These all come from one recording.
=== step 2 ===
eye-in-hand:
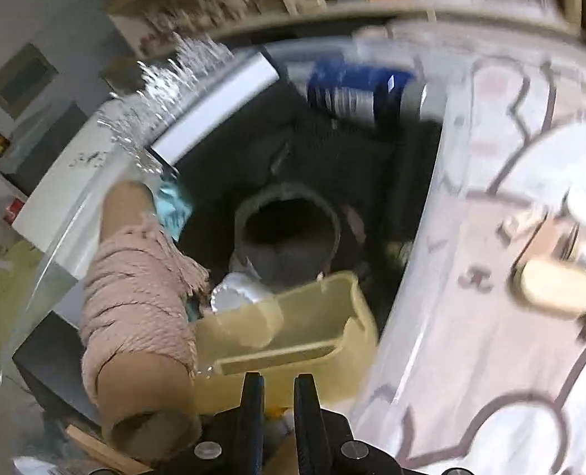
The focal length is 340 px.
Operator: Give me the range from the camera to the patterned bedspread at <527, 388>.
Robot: Roughly 23.0 cm from the viewpoint.
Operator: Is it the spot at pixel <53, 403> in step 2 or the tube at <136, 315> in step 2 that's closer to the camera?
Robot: the tube at <136, 315> in step 2
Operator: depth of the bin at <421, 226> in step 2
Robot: It's roughly 13.8 cm from the lens.
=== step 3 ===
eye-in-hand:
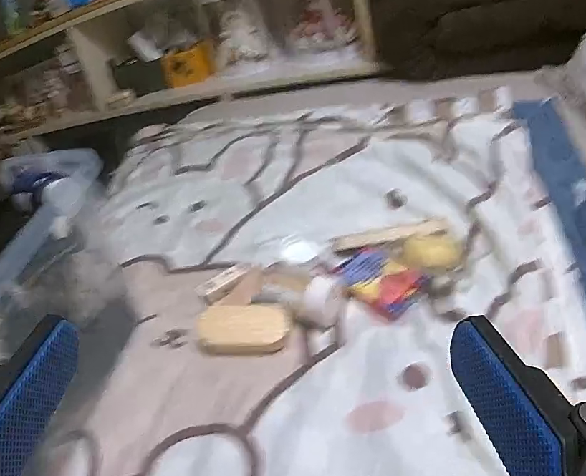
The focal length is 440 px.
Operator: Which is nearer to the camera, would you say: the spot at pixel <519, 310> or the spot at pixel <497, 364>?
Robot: Looks like the spot at pixel <497, 364>.
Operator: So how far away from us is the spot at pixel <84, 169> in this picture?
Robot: Roughly 37.3 cm.
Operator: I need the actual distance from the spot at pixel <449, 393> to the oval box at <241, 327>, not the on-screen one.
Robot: ~20.3 cm
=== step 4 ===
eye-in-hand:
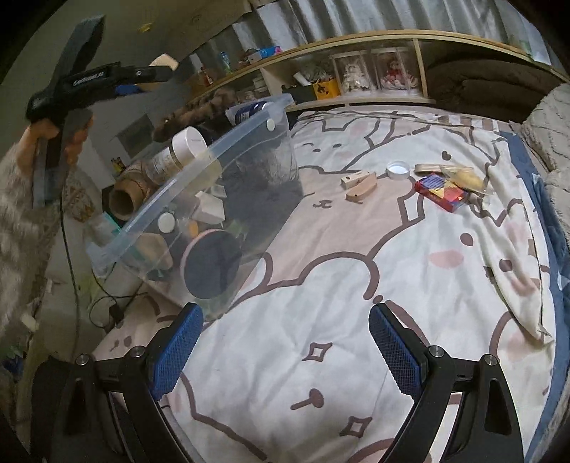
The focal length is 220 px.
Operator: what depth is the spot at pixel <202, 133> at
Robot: Roughly 26.3 cm.
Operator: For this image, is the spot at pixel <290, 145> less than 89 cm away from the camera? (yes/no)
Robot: yes
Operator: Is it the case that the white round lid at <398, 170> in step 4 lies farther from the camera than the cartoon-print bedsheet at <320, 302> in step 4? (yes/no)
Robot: yes
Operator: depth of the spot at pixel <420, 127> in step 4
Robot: 43.6 cm from the camera.
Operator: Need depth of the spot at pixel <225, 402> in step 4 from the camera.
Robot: About 20.8 cm from the camera.
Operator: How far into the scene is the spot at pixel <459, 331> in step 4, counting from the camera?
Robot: 17.2 cm from the camera.
